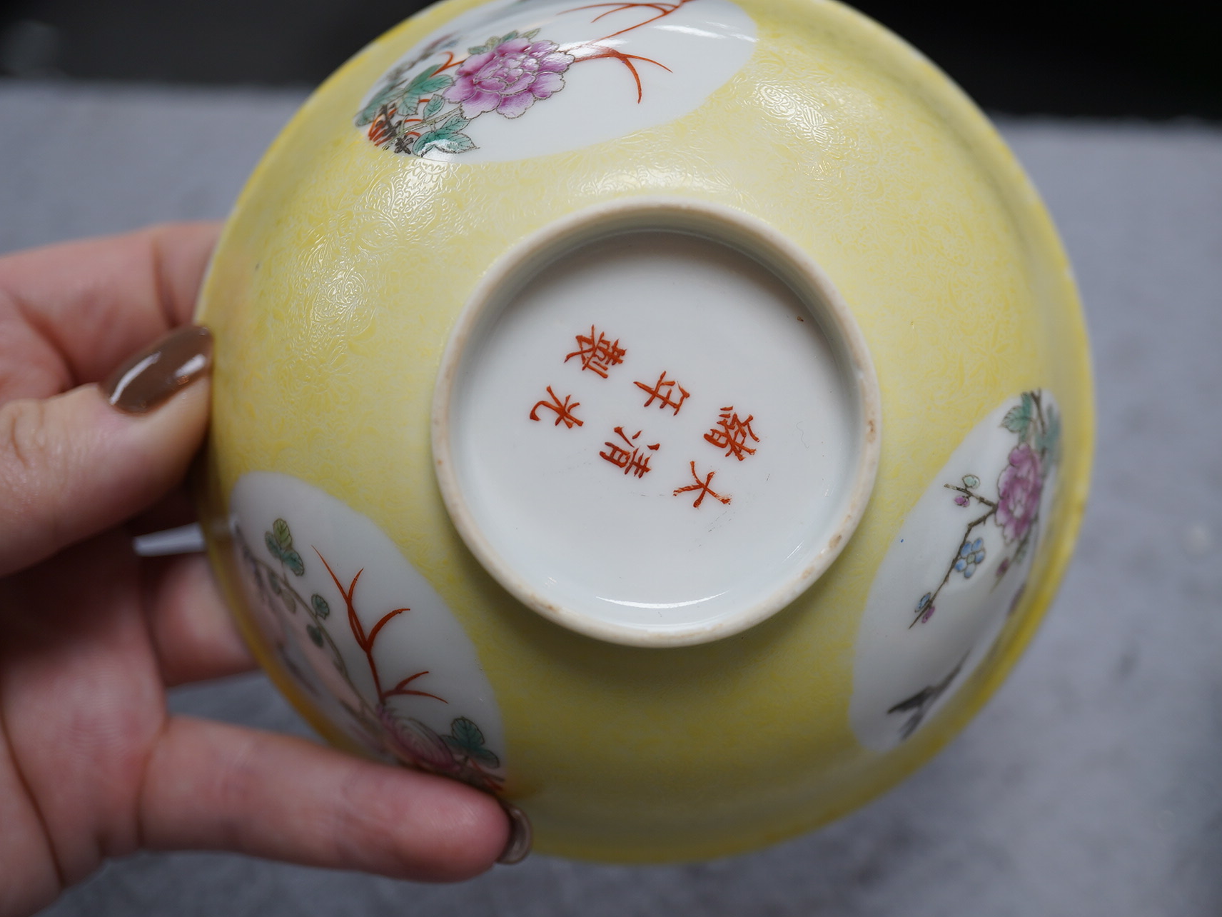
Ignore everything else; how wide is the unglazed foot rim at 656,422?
5.9 centimeters.

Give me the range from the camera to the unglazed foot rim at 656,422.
18.7 centimeters.

